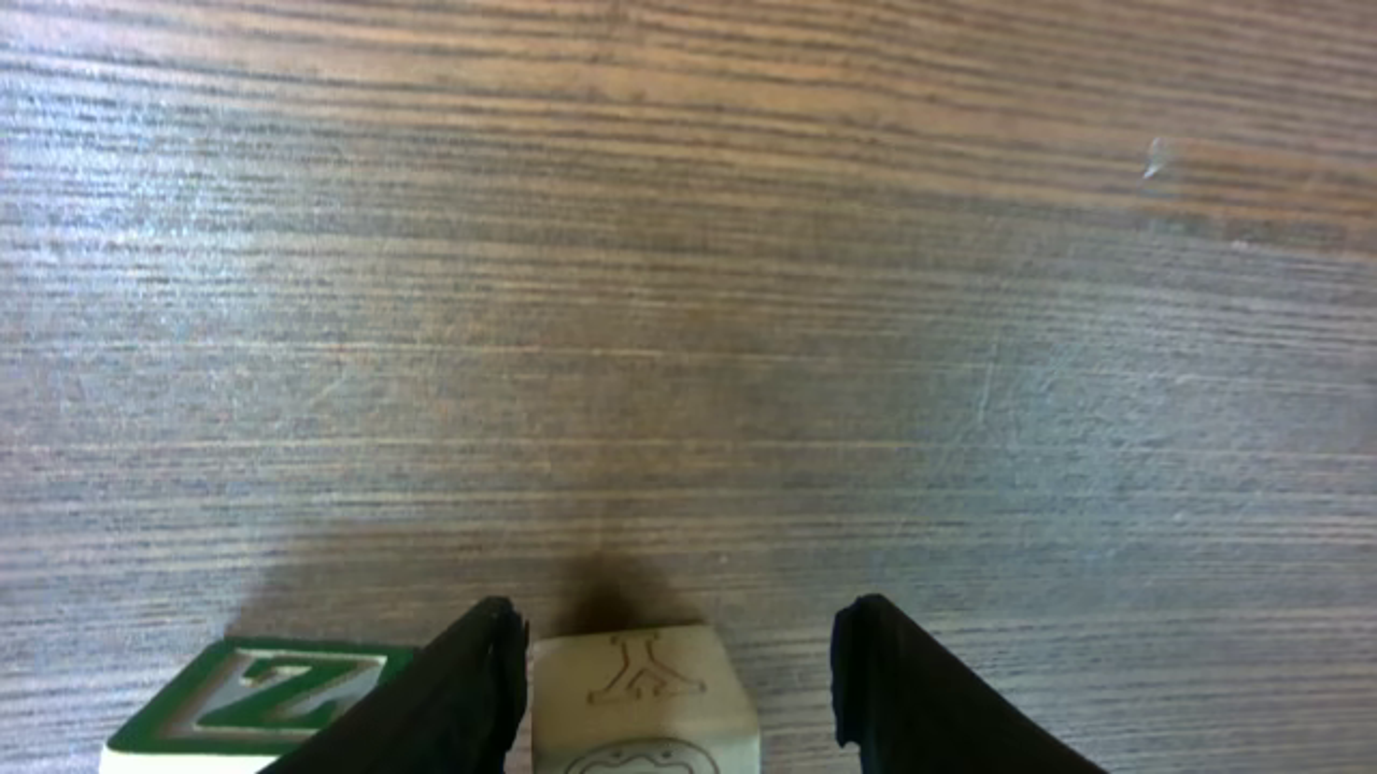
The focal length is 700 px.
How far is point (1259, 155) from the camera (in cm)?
13.8
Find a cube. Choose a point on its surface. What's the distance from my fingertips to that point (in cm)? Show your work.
Where the fingertips would meet: at (684, 636), depth ≈ 9.5 cm
Cube: at (642, 710), depth ≈ 9.5 cm
Ahead = object depth - fingertip depth = 9.5 - 9.5 = 0.0 cm
Right of the fingertips ≈ -0.6 cm
Down from the fingertips ≈ 1.0 cm
Straight-line distance = √(ahead² + right² + down²) = √(0.0² + (-0.6)² + 1.0²) = 1.2 cm
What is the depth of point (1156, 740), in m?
0.144
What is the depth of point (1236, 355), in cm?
14.0
